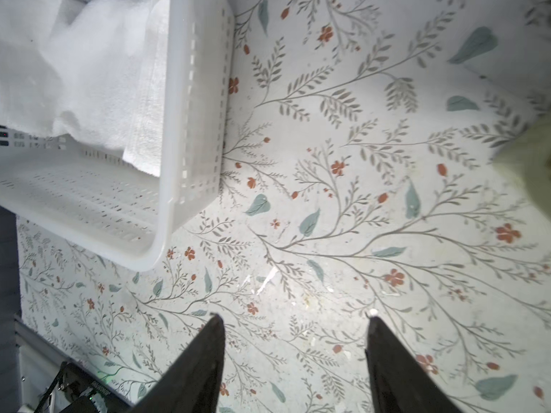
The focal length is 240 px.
what in-plane offset gets the end effector aligned with the white basket @ x=194, y=93 in the wrist cam view
left: 8 centimetres; up: 7 centimetres
How far forward is the white basket @ x=194, y=93, measured from the fingertips along where the gripper points?
14 centimetres
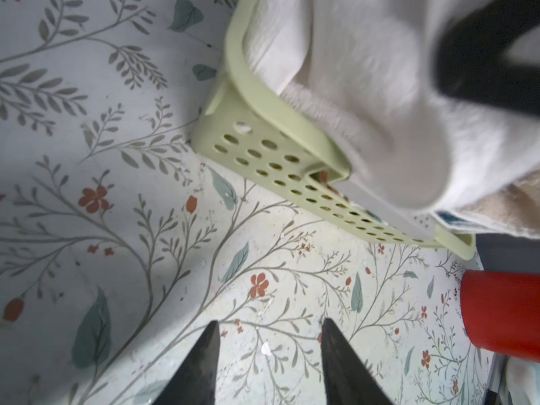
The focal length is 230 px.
what in-plane offset gets the end effector aligned with the floral table cover @ x=86, y=176 in the wrist cam view
left: 9 centimetres; up: 5 centimetres
How far forward is the floral table cover @ x=86, y=176, measured from the fingertips along where the gripper points?
5 centimetres
